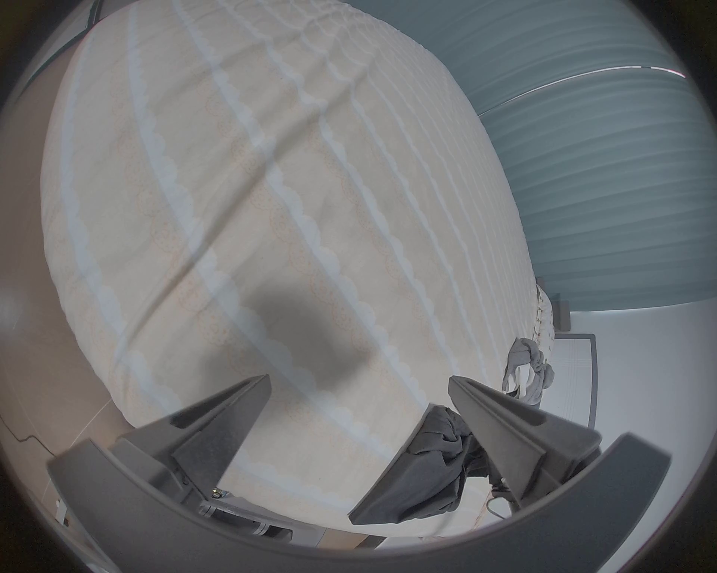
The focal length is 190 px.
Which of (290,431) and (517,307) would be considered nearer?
(290,431)

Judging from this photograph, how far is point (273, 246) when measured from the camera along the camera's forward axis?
0.429 feet

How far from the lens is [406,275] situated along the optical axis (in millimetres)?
211

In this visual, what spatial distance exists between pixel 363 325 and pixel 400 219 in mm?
128

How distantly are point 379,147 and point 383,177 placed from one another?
4.5cm

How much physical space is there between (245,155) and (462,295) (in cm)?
32.8

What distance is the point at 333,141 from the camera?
16.7 centimetres

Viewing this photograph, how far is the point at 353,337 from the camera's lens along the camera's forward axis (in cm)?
16.6

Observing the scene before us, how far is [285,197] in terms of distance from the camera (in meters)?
0.14

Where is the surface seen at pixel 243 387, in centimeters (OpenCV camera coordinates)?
(-5.0, 4.4, 7.1)

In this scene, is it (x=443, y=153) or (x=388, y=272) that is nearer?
(x=388, y=272)

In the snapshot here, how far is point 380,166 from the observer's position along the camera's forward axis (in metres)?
0.20

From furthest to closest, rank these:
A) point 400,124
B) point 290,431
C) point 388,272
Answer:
1. point 400,124
2. point 388,272
3. point 290,431

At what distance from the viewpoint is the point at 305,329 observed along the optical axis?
14.1 cm

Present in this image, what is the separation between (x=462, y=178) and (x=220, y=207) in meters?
0.44

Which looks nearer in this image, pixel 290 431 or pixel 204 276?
pixel 204 276

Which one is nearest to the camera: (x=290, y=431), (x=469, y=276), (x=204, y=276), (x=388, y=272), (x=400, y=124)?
(x=204, y=276)

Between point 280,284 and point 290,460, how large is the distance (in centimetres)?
14.3

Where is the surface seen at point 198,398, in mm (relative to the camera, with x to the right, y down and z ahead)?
(-101, 71, 90)

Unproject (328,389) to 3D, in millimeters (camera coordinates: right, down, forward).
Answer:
(-24, 85, 147)

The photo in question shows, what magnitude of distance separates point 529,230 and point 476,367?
4.758 feet

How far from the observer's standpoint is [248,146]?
0.12m

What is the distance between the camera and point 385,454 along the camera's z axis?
0.18m
